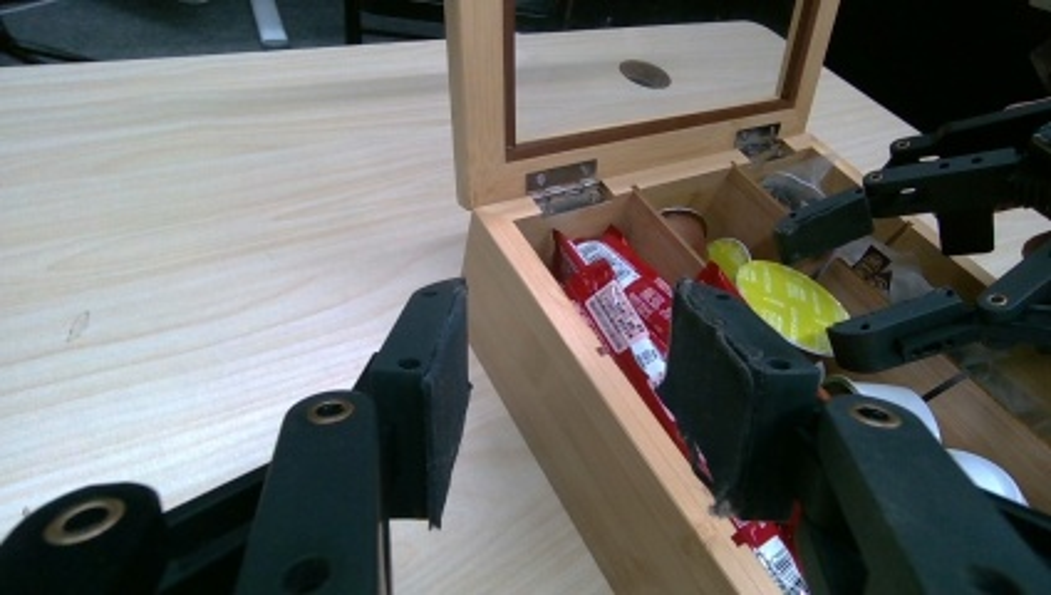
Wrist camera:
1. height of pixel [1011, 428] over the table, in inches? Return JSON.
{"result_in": 2.8}
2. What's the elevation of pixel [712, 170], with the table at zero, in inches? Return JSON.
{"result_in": 2.9}
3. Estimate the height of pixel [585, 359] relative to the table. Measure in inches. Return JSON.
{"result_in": 2.9}
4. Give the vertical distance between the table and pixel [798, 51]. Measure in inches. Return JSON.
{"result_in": 4.5}
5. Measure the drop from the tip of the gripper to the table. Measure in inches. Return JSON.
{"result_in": 5.2}
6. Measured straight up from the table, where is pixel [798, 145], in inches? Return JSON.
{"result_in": 2.9}
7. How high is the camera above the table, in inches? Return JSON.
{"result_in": 8.7}
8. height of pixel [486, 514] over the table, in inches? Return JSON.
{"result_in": 0.0}
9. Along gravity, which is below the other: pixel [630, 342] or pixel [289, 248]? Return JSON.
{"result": "pixel [289, 248]"}
